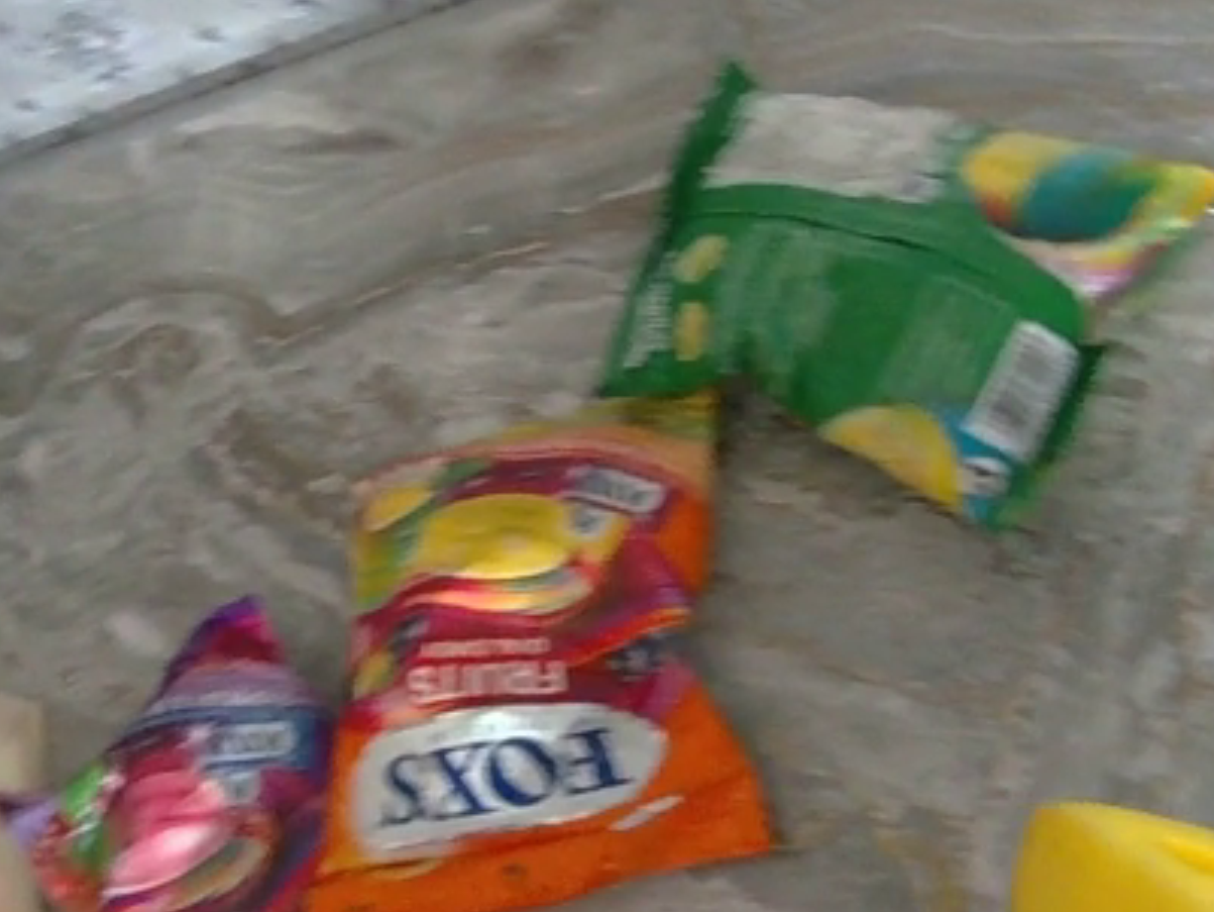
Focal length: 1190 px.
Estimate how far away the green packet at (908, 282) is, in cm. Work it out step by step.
Actual span ≈ 13.6 cm
Edge pixels: (664, 201), (1106, 349)
Span in the image = √((1106 − 664)² + (349 − 201)²) = 466 px
Distance from the camera = focal length × actual span / span in the image = 1190 × 13.6 / 466 = 34.7 cm
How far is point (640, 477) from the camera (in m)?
0.355
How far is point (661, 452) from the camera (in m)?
0.359
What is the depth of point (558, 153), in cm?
45.8
